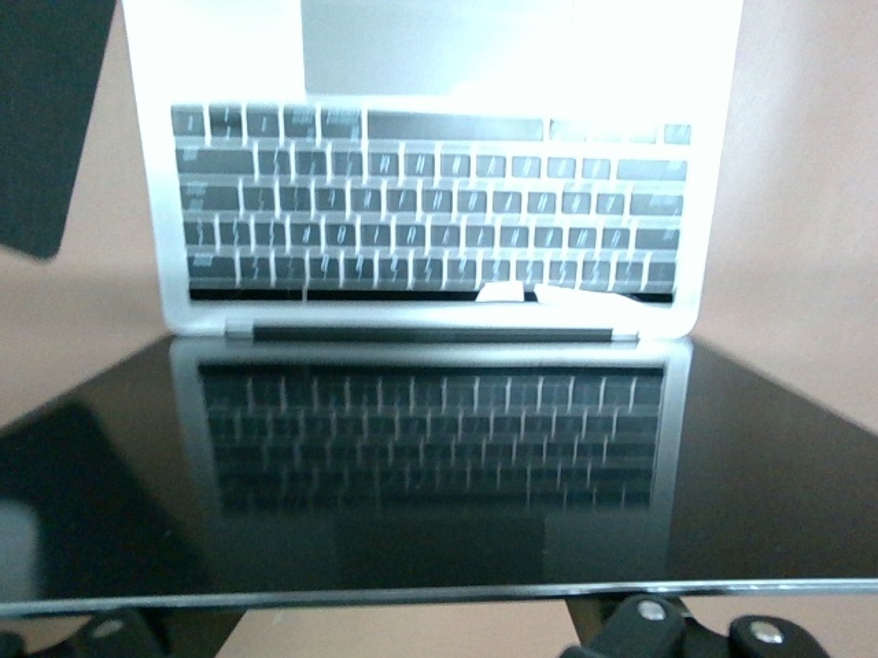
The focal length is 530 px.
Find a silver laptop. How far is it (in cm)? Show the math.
Pixel: (366, 163)
Endpoints: (146, 169), (718, 169)
Span in the image = 718 - 146 = 572 px
Actual span ~ 30.2 cm
Distance = focal length * actual span / span in the image = 530 * 30.2 / 572 = 28.0 cm
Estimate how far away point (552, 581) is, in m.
0.123
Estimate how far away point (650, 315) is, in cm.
30.4
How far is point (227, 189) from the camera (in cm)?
27.8
